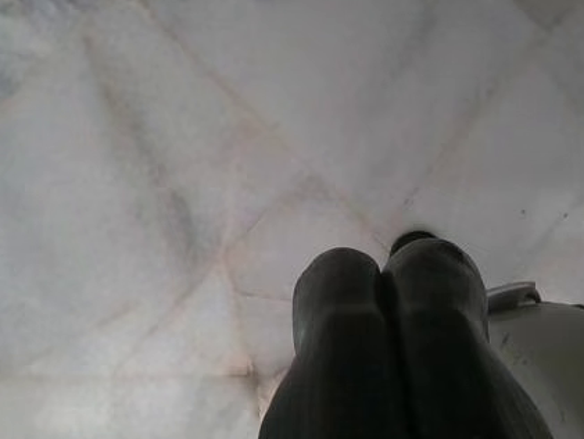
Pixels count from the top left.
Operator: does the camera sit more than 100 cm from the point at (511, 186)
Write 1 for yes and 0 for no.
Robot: 0
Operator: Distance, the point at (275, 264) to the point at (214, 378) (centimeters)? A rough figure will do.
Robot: ~15 cm
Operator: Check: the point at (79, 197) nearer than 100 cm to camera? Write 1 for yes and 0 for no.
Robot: 1
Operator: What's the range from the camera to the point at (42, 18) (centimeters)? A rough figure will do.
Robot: ~67 cm
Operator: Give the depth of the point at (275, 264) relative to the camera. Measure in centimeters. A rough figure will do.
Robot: ~63 cm
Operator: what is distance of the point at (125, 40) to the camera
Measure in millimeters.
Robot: ~653 mm
